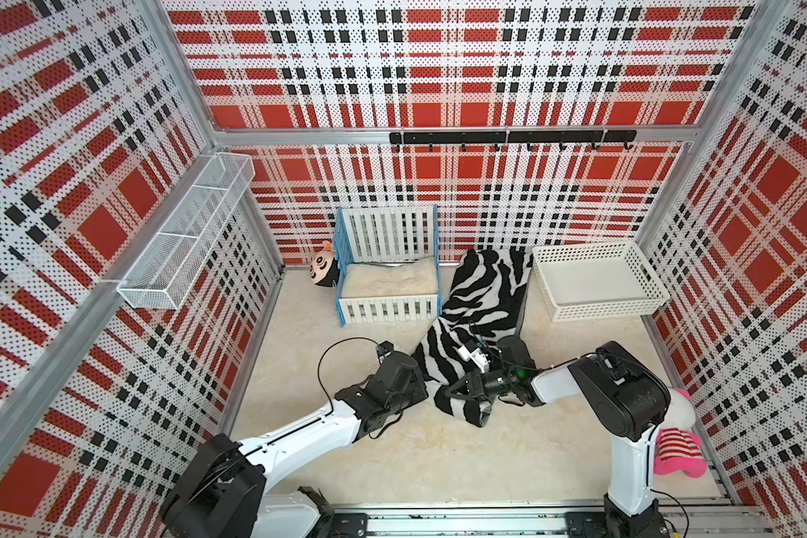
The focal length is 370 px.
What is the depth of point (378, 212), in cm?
111.4
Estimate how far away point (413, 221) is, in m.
1.153
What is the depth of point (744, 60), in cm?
78.3
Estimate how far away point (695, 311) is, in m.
0.967
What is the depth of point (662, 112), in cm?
89.3
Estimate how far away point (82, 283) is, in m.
0.596
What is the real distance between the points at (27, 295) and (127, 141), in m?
0.328
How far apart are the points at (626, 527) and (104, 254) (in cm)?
102.0
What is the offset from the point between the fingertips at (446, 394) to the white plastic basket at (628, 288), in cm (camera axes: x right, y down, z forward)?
58.5, -26.8, 27.7
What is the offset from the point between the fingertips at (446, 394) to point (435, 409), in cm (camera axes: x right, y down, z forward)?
-2.6, 3.9, 0.2
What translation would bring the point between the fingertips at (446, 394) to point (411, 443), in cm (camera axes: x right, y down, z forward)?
-8.3, 10.8, -3.1
